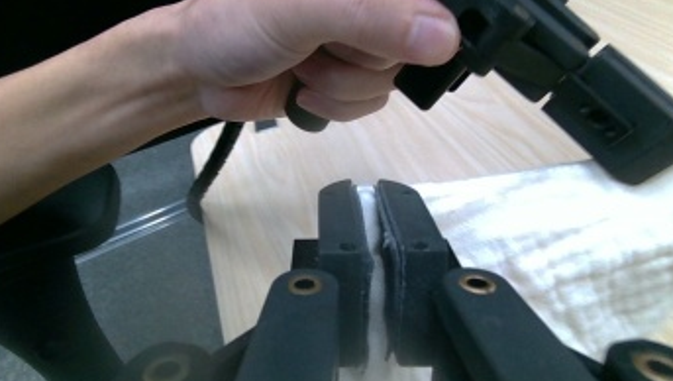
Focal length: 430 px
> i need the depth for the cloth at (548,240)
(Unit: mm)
The camera is 124mm from the cloth at (548,240).
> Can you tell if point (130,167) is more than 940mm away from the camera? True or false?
true
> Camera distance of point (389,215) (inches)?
About 3.6in from the camera.
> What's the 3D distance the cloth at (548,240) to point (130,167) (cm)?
That's roughly 162.2cm.
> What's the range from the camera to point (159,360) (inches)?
Somewhere near 2.2in.
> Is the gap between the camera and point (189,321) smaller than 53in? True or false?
true
